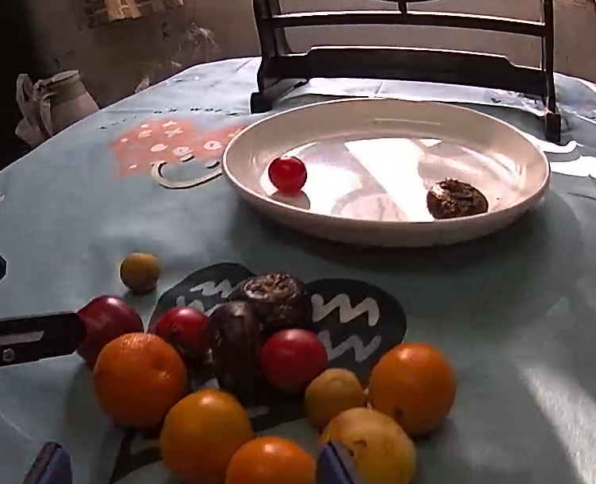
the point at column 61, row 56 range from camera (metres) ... 1.491
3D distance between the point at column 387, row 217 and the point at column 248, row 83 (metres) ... 0.449
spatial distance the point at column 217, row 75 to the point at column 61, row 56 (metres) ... 1.069
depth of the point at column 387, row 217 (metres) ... 0.334
